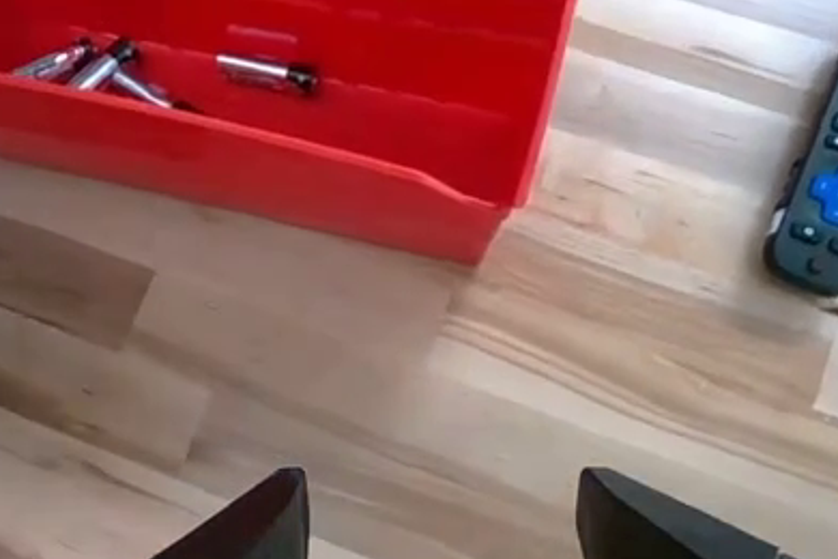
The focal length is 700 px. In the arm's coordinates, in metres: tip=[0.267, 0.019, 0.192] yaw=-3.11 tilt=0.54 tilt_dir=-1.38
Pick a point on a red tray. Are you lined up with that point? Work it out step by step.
Red tray: pixel (441, 56)
Where the gripper would land: (457, 499)
Offset right in the image ≈ -0.005 m
Offset up in the image ≈ 0.195 m
Image right, in the arm's axes = (cos(yaw), sin(yaw)) = (cos(-3.11), sin(-3.11)) = (-1.000, -0.032)
Image up, in the arm's axes = (-sin(yaw), cos(yaw)) = (0.032, -1.000)
Move = offset right · image right + offset up · image up = -0.005 · (-1.000, -0.032) + 0.195 · (0.032, -1.000) = (0.011, -0.195) m
New position = tip + move = (0.267, 0.019) + (0.011, -0.195) = (0.278, -0.176) m
Length of the move = √(0.011² + (-0.195)²) = 0.195 m
Lined up (within 0.02 m)? 0.195 ≥ 0.02, so no
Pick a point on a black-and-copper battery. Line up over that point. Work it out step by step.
Black-and-copper battery: pixel (278, 76)
Where the gripper would land: (457, 499)
Offset right in the image ≈ -0.085 m
Offset up in the image ≈ 0.203 m
Image right, in the arm's axes = (cos(yaw), sin(yaw)) = (cos(-3.11), sin(-3.11)) = (-1.000, -0.032)
Image up, in the arm's axes = (-sin(yaw), cos(yaw)) = (0.032, -1.000)
Move = offset right · image right + offset up · image up = -0.085 · (-1.000, -0.032) + 0.203 · (0.032, -1.000) = (0.091, -0.200) m
New position = tip + move = (0.267, 0.019) + (0.091, -0.200) = (0.358, -0.181) m
Length of the move = √(0.091² + (-0.200)²) = 0.220 m
Lined up before the move (within 0.02 m)? 0.220 ≥ 0.02, so no
